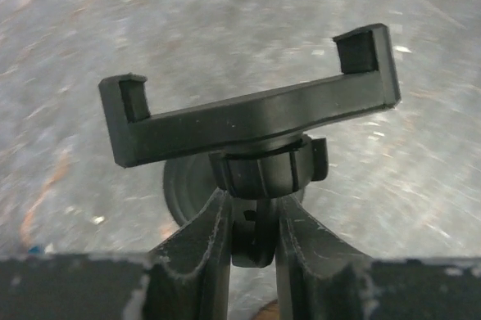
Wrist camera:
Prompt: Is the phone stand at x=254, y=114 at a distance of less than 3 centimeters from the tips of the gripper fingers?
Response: No.

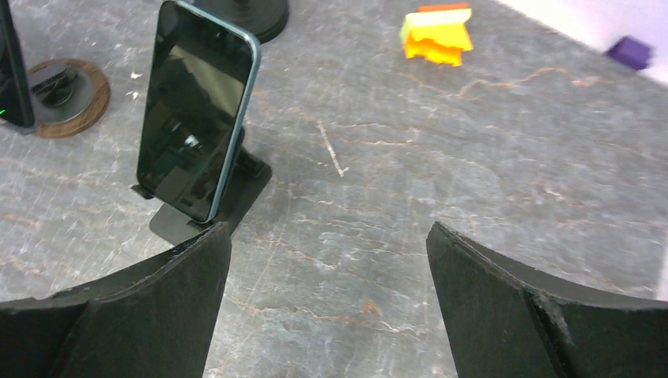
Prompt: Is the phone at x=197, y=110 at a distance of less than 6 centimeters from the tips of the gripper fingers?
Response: No.

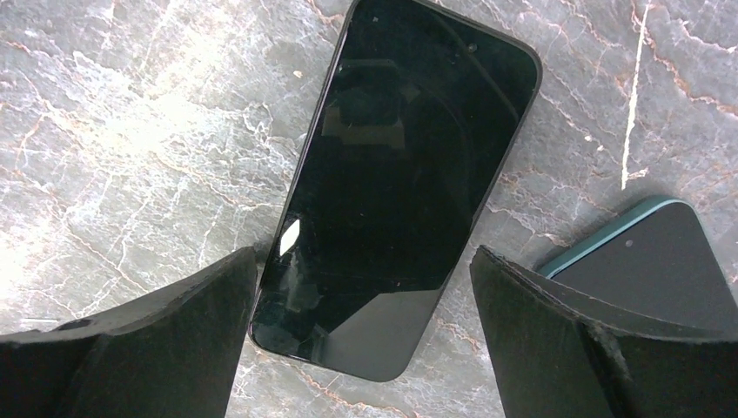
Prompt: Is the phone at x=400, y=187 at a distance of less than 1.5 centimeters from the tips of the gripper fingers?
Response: No.

